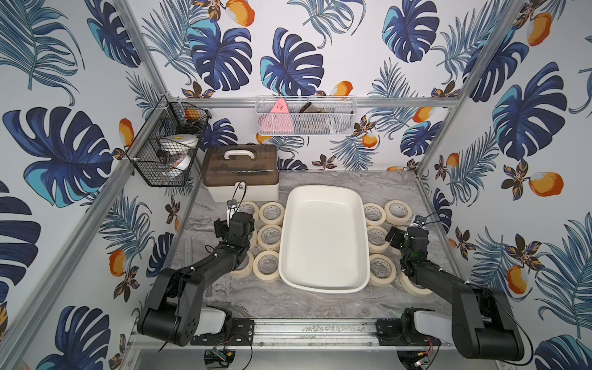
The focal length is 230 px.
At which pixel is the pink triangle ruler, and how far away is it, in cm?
(279, 121), 88.6 cm
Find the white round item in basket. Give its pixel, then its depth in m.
(176, 144), 0.804 m
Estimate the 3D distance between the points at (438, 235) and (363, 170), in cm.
48.1
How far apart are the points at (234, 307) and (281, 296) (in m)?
0.170
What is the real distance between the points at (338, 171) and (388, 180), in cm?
26.5
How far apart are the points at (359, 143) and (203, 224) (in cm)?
82.7
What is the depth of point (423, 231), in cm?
72.0
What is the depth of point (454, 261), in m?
0.971
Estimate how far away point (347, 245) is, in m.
0.944
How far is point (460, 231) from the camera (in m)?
0.962
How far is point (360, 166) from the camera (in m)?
1.253
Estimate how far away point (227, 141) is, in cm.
113.2
